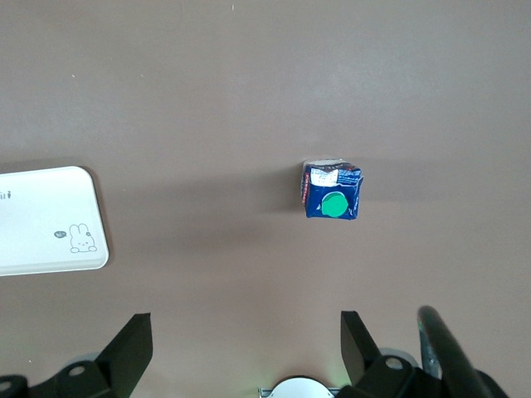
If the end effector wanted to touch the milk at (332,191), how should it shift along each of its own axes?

It needs 10.2 cm right, 3.9 cm up and 28.4 cm forward.

